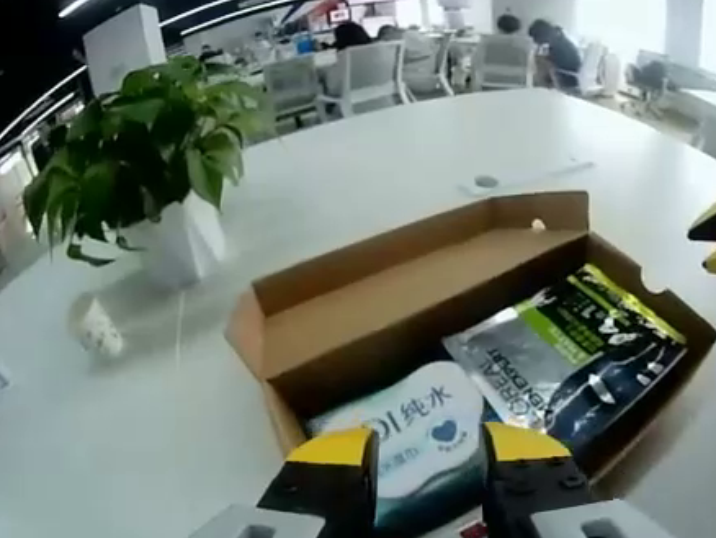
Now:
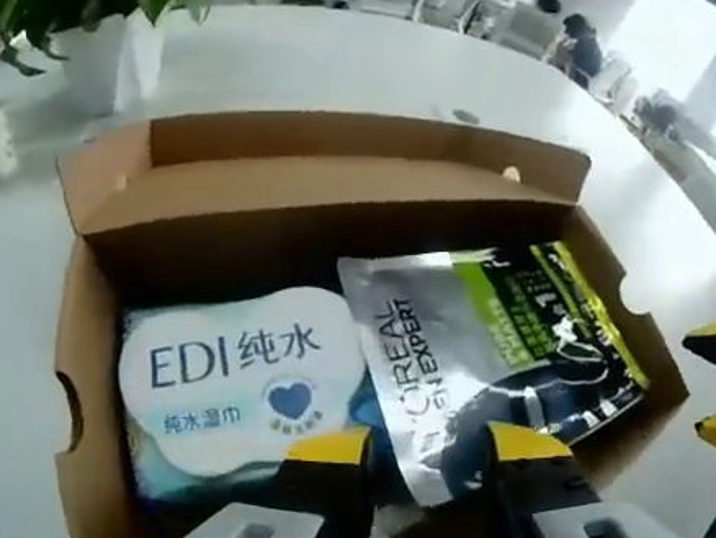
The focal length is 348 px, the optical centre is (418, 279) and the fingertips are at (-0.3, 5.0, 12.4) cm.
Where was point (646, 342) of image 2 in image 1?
[673, 310]
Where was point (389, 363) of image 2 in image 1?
[497, 390]
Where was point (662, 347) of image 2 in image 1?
[686, 307]
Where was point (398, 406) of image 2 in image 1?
[510, 413]
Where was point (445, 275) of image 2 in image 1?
[515, 323]
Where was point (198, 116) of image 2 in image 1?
[290, 269]
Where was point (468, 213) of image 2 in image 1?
[516, 275]
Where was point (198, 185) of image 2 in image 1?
[319, 321]
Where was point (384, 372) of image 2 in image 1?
[496, 396]
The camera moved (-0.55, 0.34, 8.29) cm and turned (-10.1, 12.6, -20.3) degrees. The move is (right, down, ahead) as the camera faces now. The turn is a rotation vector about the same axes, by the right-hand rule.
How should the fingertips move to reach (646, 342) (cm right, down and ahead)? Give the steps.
Match in image 1: (673, 310)
Lens distortion: too large to triangulate
Depth by eye ~ 17.9 cm
Right of the camera ~ 14.1 cm
Down from the camera ~ 3.9 cm
From the fingertips = (right, down, depth) - fingertips = (14.1, 3.9, 17.9) - (-0.3, 5.0, 12.4) = (14.4, -1.1, 5.5) cm
Between the fingers? no
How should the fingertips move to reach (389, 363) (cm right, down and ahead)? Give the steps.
Match in image 1: (497, 390)
Lens distortion: too large to triangulate
Depth by eye ~ 13.9 cm
Right of the camera = (x - centre x) * depth / focal length = (389 - 418) * 13.9 / 348 = -1.2 cm
Down from the camera = (y - centre y) * depth / focal length = (363 - 279) * 13.9 / 348 = 3.4 cm
From the fingertips = (right, down, depth) - fingertips = (-1.2, 3.4, 13.9) - (-0.3, 5.0, 12.4) = (-0.9, -1.6, 1.5) cm
Between the fingers? maybe
